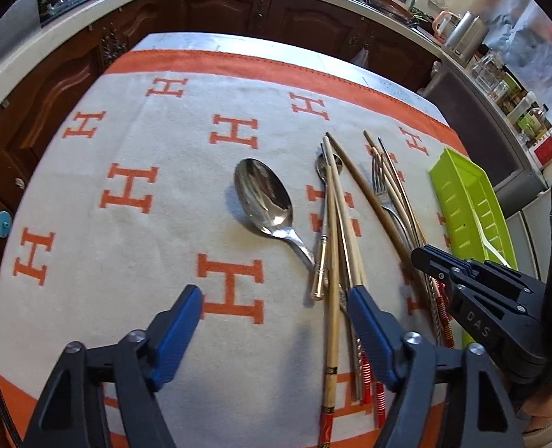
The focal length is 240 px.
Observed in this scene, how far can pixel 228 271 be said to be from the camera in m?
0.160

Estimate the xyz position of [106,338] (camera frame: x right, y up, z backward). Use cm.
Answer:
(-11.2, -7.6, -11.6)

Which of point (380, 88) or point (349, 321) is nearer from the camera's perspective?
point (349, 321)

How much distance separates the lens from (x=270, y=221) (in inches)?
6.68

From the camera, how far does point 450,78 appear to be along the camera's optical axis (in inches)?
25.11

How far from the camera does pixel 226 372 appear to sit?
130mm

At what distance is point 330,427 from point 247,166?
202 mm

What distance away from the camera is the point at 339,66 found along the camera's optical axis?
0.373 meters

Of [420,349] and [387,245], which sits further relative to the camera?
[387,245]

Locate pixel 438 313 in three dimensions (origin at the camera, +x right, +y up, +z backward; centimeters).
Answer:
(15.7, -8.6, -18.0)

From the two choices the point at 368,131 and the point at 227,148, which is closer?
the point at 227,148

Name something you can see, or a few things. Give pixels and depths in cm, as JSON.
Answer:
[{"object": "white woven cloth", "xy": [137, 244], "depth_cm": 15.1}, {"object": "desk", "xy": [195, 41], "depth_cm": 30.9}, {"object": "dark brown chopstick", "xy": [374, 205], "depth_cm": 21.8}, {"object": "polished steel spoon", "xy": [263, 201], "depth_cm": 16.8}]

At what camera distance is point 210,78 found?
25.4 centimetres

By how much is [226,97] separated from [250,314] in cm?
22.6

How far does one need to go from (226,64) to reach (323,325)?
0.336 m

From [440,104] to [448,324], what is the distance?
3.111ft

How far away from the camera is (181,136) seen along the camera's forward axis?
0.663 ft

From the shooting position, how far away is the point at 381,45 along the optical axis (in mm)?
682
